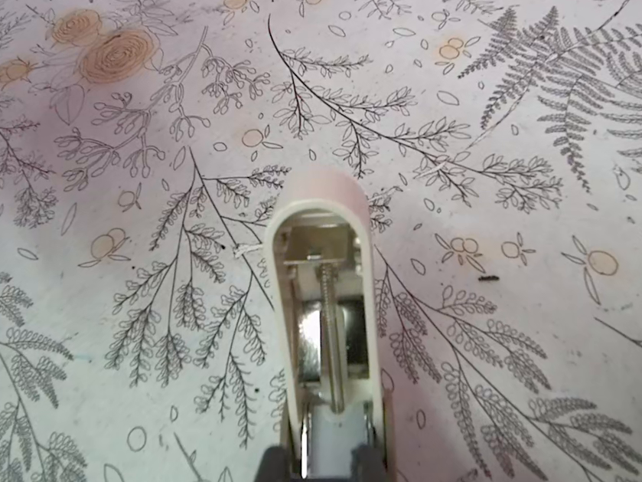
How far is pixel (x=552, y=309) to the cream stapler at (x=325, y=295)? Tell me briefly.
They're about 8.6 centimetres apart.
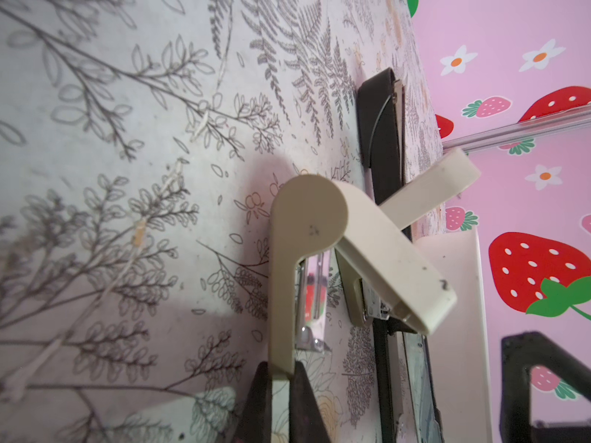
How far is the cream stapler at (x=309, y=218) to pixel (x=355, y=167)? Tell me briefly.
They're about 12.2 centimetres apart.
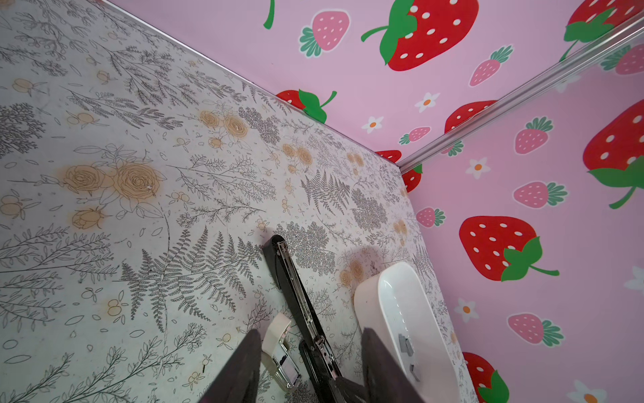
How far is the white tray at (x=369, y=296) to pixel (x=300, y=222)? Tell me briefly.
They're about 16.2 centimetres apart.
